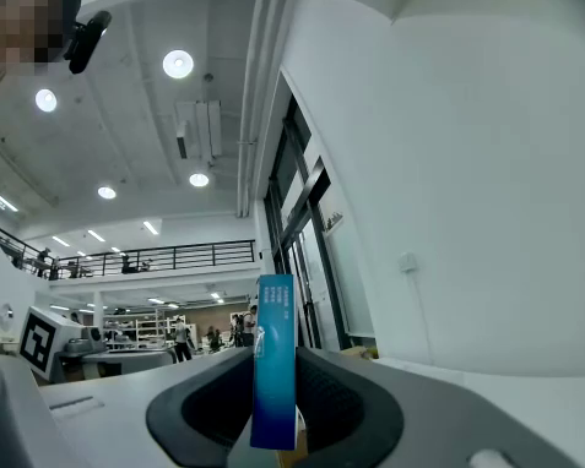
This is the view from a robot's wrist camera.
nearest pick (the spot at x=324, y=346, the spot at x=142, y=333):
The spot at x=324, y=346
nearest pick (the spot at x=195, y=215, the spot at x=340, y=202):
The spot at x=340, y=202
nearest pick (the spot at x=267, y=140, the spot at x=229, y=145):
The spot at x=267, y=140
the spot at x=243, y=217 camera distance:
6.4 metres
